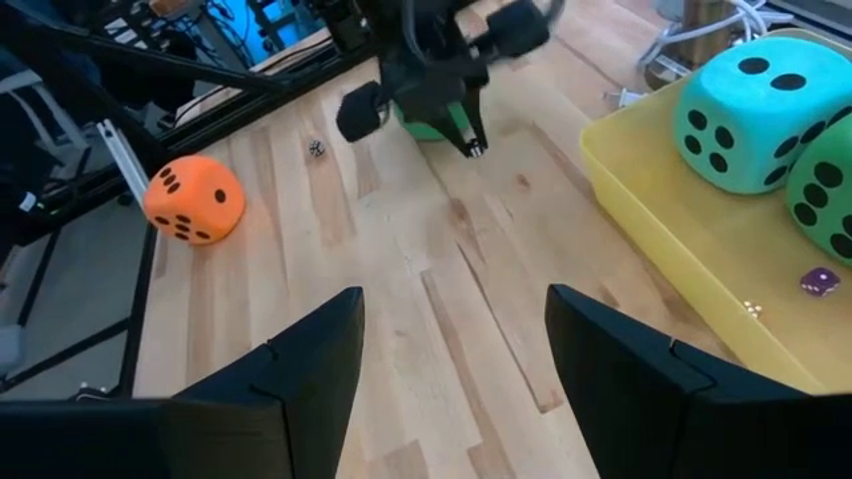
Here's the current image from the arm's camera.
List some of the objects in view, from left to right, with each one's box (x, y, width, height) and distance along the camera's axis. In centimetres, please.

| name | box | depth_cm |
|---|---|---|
| yellow plastic tray | [582, 82, 270, 312] | 30.9 |
| small purple die | [800, 267, 40, 30] | 27.3 |

